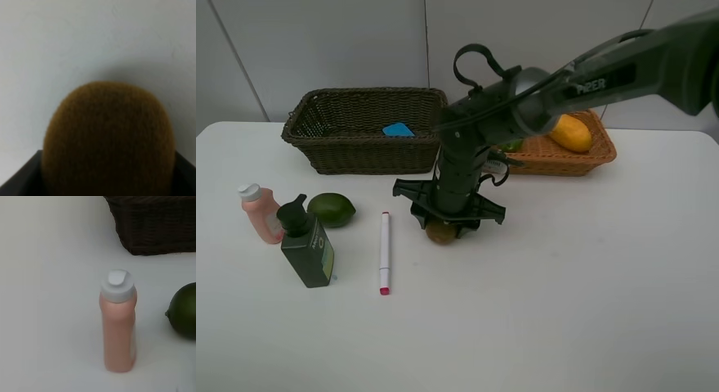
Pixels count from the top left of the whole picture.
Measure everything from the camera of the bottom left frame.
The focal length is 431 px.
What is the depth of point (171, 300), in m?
0.502
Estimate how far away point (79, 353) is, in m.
0.452
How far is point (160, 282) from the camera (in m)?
0.517
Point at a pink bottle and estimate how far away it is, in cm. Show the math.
Location: (119, 327)
Opposite edges: (102, 320), (135, 320)
Span in pixels = 135 - 102 = 33 px
Actual span ~ 2.9 cm
Depth = focal length * actual span / span in pixels = 431 * 2.9 / 33 = 37.9 cm
